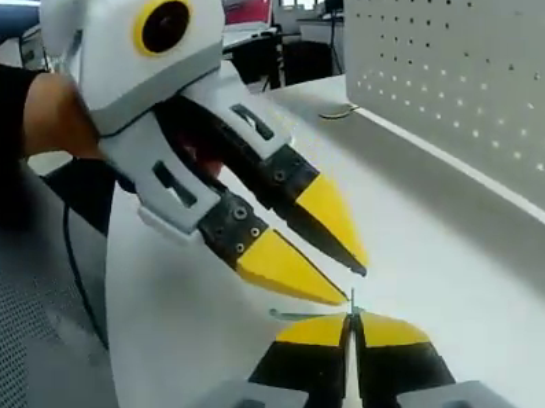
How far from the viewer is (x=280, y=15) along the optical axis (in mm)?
3467

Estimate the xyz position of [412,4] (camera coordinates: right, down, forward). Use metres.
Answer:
(0.139, -0.217, 0.233)

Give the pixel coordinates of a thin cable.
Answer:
(334, 121)

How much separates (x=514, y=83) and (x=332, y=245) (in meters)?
0.213

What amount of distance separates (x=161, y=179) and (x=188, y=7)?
0.072 m

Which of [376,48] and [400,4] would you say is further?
[376,48]

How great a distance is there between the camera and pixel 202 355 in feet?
0.572

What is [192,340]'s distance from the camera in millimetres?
184

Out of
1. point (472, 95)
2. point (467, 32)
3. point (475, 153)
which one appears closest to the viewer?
point (467, 32)

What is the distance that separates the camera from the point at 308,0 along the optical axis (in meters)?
4.041

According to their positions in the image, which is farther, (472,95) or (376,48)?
(376,48)

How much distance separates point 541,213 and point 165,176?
29.8 cm

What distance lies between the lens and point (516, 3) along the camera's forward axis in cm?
12.6

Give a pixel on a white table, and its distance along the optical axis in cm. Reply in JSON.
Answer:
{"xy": [468, 252], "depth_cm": 19.0}

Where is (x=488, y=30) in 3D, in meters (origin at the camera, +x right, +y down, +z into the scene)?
(0.179, -0.152, 0.167)

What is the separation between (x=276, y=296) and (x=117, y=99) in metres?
0.160

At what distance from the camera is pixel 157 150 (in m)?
0.125

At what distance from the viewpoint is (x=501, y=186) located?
0.221m

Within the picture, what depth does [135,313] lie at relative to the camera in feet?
0.680
